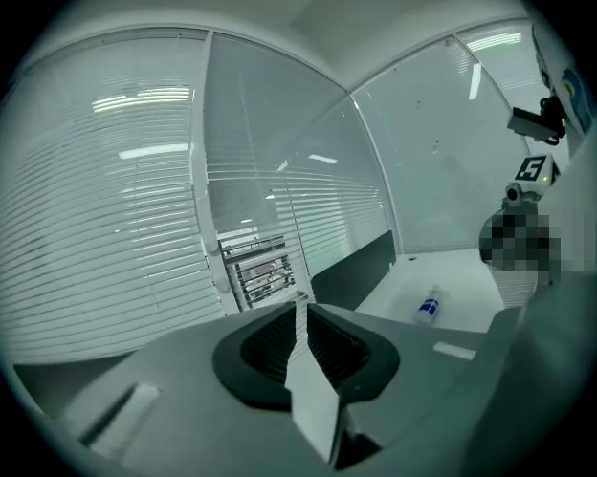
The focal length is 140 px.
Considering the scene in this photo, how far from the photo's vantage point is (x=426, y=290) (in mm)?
505

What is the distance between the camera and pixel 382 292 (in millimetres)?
629

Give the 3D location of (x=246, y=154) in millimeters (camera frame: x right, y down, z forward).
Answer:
(-165, -264, 401)

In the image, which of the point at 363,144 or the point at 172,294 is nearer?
the point at 172,294

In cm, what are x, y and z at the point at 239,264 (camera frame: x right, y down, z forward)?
(-15.4, 6.8, 36.1)

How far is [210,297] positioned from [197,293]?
0.033 m

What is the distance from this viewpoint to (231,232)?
14.07 inches

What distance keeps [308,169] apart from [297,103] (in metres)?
0.404

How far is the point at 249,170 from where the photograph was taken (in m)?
0.403

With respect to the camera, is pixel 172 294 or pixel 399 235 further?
pixel 399 235

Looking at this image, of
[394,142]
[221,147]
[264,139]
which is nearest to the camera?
[221,147]

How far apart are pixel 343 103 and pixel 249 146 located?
1.089 m

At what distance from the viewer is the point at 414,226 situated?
37.16 inches

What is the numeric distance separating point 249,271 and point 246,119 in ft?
1.700

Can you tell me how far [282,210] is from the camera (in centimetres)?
45.8

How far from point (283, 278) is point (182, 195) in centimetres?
35.7

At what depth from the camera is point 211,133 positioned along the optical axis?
33.6cm

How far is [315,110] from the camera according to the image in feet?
2.101

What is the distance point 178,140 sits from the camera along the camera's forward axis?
27.5cm

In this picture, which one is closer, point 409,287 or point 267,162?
point 267,162

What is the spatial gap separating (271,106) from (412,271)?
112.2 centimetres

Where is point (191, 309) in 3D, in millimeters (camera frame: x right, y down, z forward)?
(-249, 167, 276)

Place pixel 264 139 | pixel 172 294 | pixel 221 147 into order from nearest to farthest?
pixel 172 294 < pixel 221 147 < pixel 264 139
